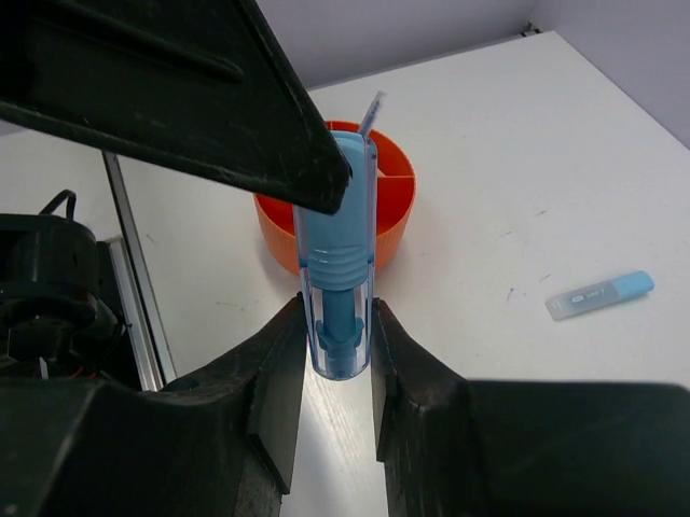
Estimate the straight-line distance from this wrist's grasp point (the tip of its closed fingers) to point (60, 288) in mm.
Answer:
225

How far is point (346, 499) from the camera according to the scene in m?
0.34

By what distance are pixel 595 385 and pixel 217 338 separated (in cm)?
39.8

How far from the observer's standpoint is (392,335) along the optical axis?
0.11m

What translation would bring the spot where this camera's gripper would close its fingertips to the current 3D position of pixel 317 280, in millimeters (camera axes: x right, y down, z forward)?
(-6, -11, -17)

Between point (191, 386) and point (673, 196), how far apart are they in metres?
0.63

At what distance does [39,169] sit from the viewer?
478 mm

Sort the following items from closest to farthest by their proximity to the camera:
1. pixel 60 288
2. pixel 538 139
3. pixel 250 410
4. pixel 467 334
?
pixel 250 410 < pixel 60 288 < pixel 467 334 < pixel 538 139

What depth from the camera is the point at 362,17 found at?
0.58 meters

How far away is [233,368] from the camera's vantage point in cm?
8.5

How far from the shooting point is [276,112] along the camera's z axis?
0.10 meters

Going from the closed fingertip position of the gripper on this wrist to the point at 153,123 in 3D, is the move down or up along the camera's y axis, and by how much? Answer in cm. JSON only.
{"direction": "up", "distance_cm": 4.7}

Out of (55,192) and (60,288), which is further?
(55,192)

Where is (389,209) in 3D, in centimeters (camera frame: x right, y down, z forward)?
(3.4, -4.4, 40.8)

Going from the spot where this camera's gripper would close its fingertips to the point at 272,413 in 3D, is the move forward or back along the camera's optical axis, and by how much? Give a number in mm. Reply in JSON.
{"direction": "back", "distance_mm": 63}

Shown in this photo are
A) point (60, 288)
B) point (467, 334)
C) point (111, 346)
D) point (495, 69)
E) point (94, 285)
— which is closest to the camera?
point (60, 288)

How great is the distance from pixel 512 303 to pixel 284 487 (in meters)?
0.38

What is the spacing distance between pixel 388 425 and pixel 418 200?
0.45m

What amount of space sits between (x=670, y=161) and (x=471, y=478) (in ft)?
2.22

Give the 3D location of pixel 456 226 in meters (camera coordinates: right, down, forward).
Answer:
(0.116, -0.032, 0.480)

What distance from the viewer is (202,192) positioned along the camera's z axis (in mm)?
483

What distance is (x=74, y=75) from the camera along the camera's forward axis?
8.3 centimetres

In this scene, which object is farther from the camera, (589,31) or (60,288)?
(589,31)

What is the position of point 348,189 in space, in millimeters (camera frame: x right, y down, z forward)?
(-2, -20, 127)

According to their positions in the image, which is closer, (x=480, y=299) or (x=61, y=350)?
(x=61, y=350)

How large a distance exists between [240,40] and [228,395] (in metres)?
0.07

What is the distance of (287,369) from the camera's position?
104 mm
